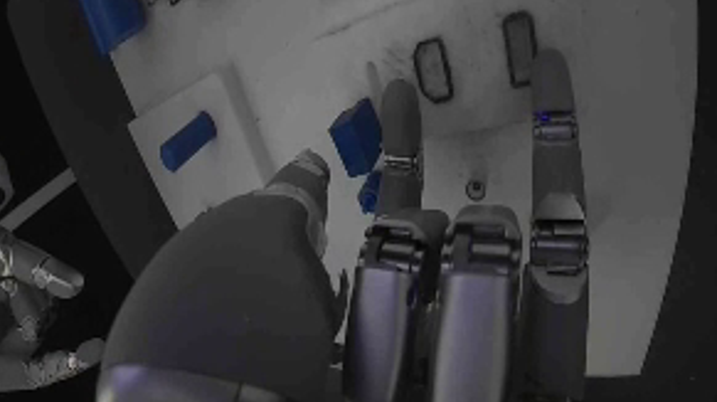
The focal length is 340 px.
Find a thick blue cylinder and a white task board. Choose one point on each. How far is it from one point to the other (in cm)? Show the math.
Thick blue cylinder: pixel (176, 151), depth ~ 19.0 cm
White task board: pixel (237, 161), depth ~ 22.3 cm
Difference in the image plane ~ 3.1 cm
Depth difference = 22.3 - 19.0 = 3.3 cm
Total distance = sqrt(difference in the image plane**2 + depth difference**2) = sqrt(3.1**2 + 3.3**2) = 4.5 cm
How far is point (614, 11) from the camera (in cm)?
9.5
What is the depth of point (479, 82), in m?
0.130
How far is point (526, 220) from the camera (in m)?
0.152
